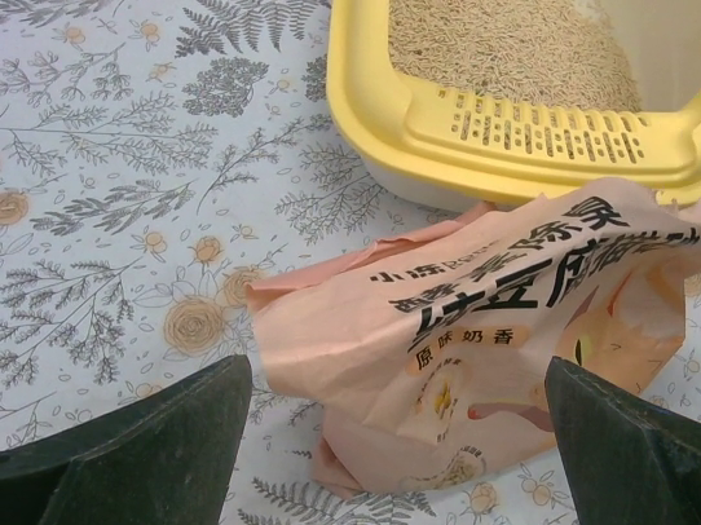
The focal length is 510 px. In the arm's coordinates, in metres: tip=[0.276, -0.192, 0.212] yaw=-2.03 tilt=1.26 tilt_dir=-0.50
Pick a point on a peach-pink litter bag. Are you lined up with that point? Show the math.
Peach-pink litter bag: pixel (423, 336)
Going straight down, the gripper lands at: (384, 400)
Offset right in the image ≈ 0.012 m
Offset up in the image ≈ 0.019 m
Image right, in the arm's axes = (cos(yaw), sin(yaw)) = (cos(-2.03), sin(-2.03)) = (-0.443, -0.896)
Image up, in the arm's axes = (-sin(yaw), cos(yaw)) = (0.896, -0.443)
Move = offset right × image right + offset up × image up = 0.012 × (-0.443, -0.896) + 0.019 × (0.896, -0.443) = (0.012, -0.019) m
Target = tip + move = (0.276, -0.192) + (0.012, -0.019) = (0.288, -0.211) m
Length of the move = √(0.012² + (-0.019)²) = 0.022 m
Lined up (within 0.02 m)? 0.022 ≥ 0.02, so no
